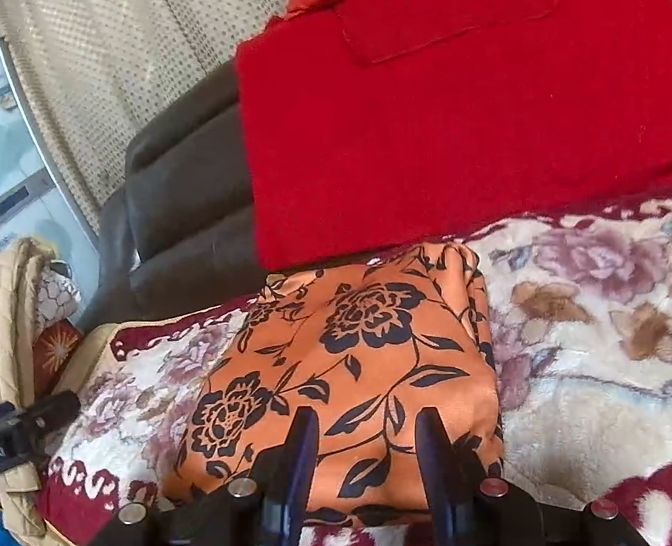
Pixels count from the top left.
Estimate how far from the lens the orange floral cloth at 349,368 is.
8.7 inches
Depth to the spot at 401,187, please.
21.5 inches
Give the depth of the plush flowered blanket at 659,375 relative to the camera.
6.1 inches
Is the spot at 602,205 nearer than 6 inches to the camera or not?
No
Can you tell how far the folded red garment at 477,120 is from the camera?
19.3 inches
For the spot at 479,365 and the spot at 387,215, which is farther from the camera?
The spot at 387,215
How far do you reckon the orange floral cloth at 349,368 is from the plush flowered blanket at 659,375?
7.8 inches
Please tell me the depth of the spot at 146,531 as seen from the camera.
2.3 inches
